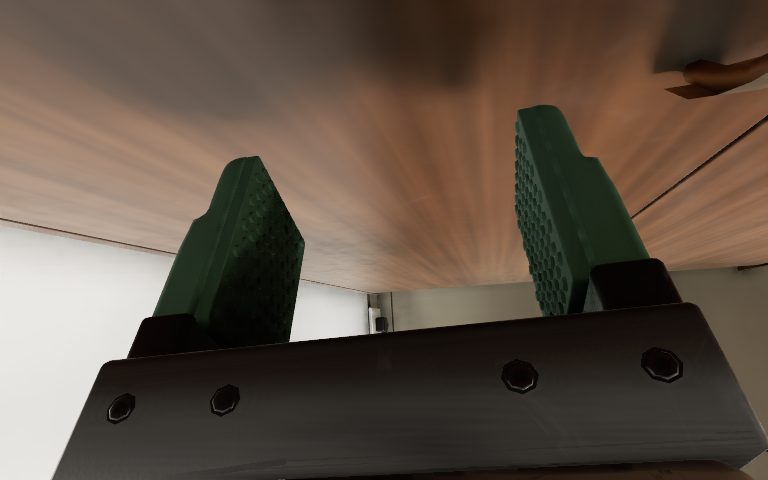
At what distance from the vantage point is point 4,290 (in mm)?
294

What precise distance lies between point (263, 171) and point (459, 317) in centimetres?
106.0

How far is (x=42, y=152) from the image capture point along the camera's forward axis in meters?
0.185

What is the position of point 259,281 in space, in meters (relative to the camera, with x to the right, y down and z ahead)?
(-0.031, 0.010, 0.111)

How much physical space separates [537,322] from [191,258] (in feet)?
0.241

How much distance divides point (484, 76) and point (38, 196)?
0.239 m

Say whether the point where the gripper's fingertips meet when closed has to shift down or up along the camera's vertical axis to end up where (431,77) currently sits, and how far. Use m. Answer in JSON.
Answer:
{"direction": "up", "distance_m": 0.037}

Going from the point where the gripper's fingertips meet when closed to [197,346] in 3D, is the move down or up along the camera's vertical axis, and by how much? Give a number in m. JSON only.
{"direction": "down", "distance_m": 0.037}

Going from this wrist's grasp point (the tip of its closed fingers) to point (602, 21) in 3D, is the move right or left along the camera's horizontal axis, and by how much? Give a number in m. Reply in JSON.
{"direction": "right", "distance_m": 0.056}

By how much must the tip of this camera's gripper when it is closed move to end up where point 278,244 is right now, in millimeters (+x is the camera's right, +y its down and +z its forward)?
(-33, 17, -5)

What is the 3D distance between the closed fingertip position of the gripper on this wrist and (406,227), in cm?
24.1

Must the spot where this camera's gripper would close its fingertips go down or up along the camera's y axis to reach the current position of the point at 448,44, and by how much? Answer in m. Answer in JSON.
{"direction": "up", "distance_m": 0.040}

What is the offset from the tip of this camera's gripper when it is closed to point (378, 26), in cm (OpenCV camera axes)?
(-0.5, -4.1, -1.1)

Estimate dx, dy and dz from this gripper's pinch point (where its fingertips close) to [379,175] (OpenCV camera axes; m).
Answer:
(-0.006, -0.018, 0.107)

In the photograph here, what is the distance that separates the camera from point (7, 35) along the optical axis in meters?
0.114

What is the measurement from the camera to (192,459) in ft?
0.206

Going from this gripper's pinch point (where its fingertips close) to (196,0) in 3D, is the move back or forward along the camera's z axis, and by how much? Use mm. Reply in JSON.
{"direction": "back", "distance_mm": 24}

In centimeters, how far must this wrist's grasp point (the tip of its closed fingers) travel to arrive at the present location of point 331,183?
12.1

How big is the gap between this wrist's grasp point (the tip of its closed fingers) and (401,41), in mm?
40

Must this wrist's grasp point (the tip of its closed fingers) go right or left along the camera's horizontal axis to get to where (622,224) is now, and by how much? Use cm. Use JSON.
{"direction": "right", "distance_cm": 4.0}
